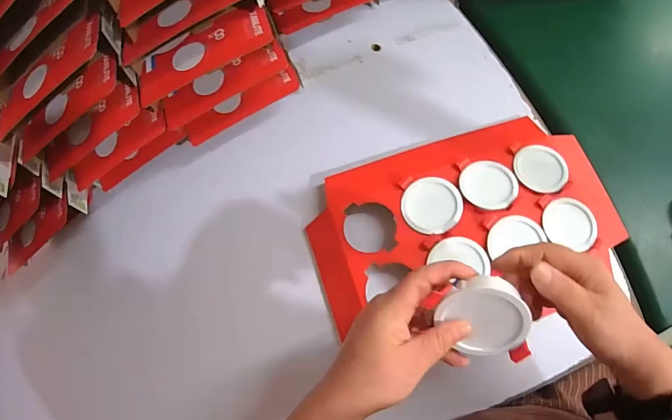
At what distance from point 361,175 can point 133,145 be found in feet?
1.073

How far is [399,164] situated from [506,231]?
161mm

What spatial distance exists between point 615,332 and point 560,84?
0.441m

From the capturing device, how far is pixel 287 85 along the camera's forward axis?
0.553m

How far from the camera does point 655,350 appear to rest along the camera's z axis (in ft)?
0.719

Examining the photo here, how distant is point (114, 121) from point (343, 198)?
1.049 ft

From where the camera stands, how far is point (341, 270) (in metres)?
0.479

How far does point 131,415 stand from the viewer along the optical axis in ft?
1.654

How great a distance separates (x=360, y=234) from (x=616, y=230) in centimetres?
33.4

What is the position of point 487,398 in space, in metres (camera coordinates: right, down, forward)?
(0.178, 0.220, 0.413)

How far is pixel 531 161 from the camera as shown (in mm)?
477

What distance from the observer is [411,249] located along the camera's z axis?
18.10 inches

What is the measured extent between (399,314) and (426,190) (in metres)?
0.244

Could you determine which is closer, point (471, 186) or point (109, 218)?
point (471, 186)

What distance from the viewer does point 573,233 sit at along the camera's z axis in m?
0.428

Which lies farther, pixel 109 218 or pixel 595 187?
pixel 109 218

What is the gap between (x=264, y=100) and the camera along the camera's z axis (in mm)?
554

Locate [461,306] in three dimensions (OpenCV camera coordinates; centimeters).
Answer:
(9.1, 6.9, 27.6)

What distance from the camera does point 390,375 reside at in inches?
10.22

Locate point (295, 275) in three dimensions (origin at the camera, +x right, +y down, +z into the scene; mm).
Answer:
(-53, 84, 520)
